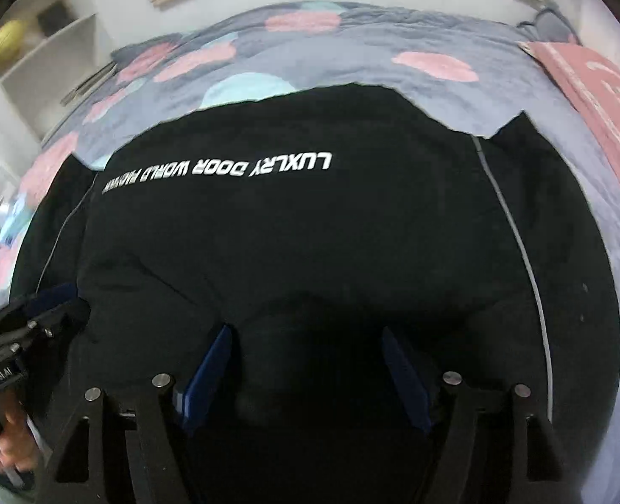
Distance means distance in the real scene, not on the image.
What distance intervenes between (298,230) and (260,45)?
535 millimetres

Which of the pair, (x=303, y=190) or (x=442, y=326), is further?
(x=303, y=190)

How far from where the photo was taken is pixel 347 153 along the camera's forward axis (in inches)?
5.82

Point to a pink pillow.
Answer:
[598, 88]

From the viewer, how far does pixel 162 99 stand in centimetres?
35.7

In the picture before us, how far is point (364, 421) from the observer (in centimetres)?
9.1

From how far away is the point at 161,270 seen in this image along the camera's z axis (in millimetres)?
136

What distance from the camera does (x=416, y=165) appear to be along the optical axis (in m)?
0.146

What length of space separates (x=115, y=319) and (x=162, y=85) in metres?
0.499

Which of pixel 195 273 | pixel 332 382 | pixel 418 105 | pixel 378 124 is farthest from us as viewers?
pixel 418 105

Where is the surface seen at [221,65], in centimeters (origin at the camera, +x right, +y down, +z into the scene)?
(-17.1, -36.7, 39.0)

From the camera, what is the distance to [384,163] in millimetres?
145

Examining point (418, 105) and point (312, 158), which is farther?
point (418, 105)

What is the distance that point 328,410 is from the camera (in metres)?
0.095

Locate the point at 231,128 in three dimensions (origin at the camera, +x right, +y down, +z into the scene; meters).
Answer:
(-0.056, -0.089, 0.165)

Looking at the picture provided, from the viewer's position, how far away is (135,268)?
0.139 metres

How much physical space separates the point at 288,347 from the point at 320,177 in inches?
3.60

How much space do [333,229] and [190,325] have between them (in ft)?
0.294
